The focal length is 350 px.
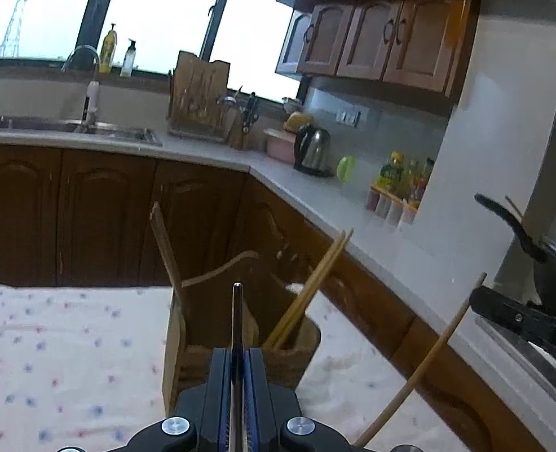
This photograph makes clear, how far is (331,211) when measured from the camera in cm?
104.0

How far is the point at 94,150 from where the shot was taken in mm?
1092

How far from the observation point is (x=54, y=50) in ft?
4.579

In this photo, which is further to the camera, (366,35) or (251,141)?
(251,141)

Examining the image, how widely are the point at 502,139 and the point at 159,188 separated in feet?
3.824

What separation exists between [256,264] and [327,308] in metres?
0.366

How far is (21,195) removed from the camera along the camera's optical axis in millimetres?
1009

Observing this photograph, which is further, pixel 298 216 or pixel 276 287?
pixel 298 216

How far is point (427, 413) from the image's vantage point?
46.2cm

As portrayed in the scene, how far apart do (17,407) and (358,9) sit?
1.651m

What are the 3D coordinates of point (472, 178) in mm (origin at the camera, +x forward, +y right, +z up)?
(880, 557, 149)

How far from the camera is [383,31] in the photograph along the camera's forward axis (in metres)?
1.137

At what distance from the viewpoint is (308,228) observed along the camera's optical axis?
0.987 metres

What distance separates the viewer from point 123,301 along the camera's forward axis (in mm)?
495

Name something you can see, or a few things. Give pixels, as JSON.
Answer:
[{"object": "slim metal chopstick", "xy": [237, 318]}]

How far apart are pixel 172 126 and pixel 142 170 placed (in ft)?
1.572

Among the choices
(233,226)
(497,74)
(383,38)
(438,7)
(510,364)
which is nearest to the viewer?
(510,364)

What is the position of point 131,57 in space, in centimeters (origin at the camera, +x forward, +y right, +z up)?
(149.0, -69.7, 87.2)
